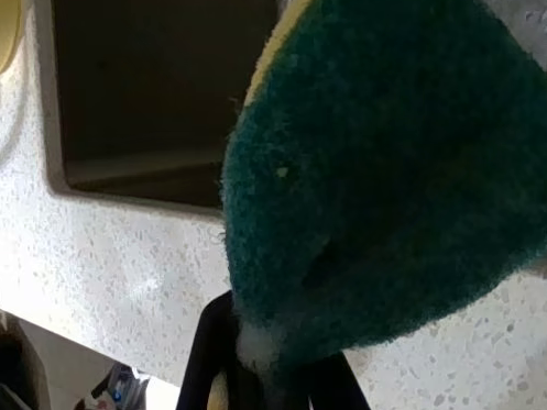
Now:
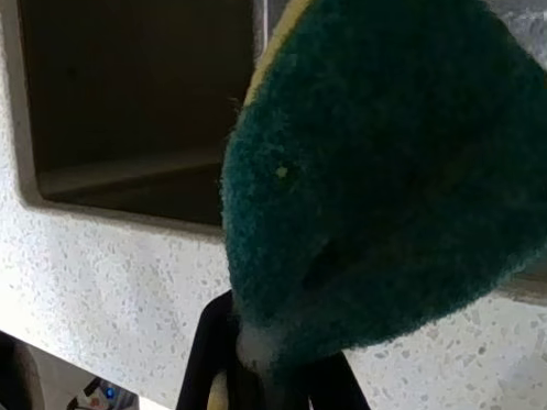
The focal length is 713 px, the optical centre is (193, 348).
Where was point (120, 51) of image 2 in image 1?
[148, 46]
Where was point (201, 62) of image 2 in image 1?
[227, 59]
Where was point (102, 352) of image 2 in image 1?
[126, 338]
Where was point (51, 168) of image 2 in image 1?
[78, 159]
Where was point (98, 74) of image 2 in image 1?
[126, 67]
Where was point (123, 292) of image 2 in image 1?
[149, 278]
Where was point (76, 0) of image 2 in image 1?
out of view
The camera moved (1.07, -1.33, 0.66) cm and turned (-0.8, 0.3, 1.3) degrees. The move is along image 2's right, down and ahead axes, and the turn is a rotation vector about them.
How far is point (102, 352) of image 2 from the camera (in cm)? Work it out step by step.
In image 1: (126, 338)
Lens distortion: small
Without the rotation = (126, 338) rotated by (0.8, -0.3, -1.3) degrees = (122, 330)
Disparity in y = 330 - 352 = -22 px
Pixels from centre = 330 - 348 = -18 px
Depth = (focal length * move down - pixels from centre * move ahead) / disparity = (713 * (-1.33) - (-18) * 0.66) / (-22) = (-948.29 - (-11.88)) / (-22) = -936.41 / (-22) = 42.6 cm
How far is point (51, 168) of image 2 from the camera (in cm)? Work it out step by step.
In image 1: (78, 159)
Lens distortion: small
Without the rotation = (78, 159) rotated by (0.8, -0.3, -1.3) degrees = (69, 151)
Disparity in x = 69 - 51 = 18 px
Pixels from centre = 69 - 193 = -124 px
Depth = (focal length * move right - pixels from centre * move ahead) / disparity = (713 * 1.07 - (-124) * 0.66) / 18 = (762.91 - (-81.84)) / 18 = 844.75 / 18 = 46.9 cm
